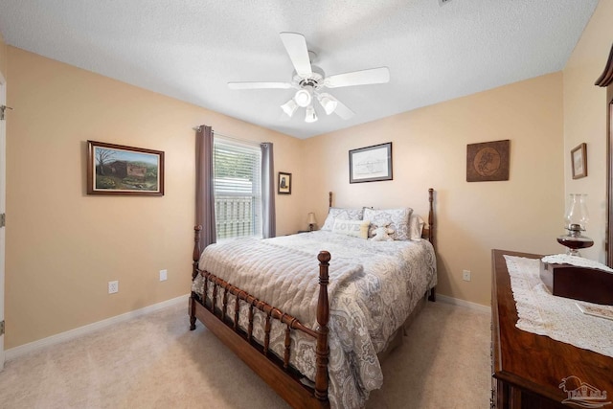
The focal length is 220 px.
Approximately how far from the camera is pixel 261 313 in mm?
1483

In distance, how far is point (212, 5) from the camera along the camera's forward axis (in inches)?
56.3

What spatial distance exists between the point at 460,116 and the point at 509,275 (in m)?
2.15

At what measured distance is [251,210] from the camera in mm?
3650

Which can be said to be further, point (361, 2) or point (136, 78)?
point (136, 78)

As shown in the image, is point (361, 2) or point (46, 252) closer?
point (361, 2)

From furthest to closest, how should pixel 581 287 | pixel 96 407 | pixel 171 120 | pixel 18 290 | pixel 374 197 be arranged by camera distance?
pixel 374 197
pixel 171 120
pixel 18 290
pixel 96 407
pixel 581 287

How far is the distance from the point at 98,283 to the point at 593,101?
14.4 ft

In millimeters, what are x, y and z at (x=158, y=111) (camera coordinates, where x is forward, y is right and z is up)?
(2584, -1734, 1089)

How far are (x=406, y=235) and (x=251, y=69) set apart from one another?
2458mm

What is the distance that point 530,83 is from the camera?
2250mm

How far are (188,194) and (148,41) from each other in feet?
5.34

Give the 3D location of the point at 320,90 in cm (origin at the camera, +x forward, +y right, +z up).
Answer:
(234, 15, 121)

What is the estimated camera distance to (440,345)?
6.34ft

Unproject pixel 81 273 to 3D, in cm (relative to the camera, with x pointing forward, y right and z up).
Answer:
(211, -215, -66)

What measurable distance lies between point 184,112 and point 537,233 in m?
4.20

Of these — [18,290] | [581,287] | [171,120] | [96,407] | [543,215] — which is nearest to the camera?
[581,287]

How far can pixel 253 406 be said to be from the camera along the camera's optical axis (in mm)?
1375

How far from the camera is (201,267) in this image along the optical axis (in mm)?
2133

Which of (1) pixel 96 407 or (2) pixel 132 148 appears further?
(2) pixel 132 148

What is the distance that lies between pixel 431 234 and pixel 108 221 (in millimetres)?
3675

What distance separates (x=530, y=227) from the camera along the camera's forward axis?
228 centimetres

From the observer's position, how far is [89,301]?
214 cm
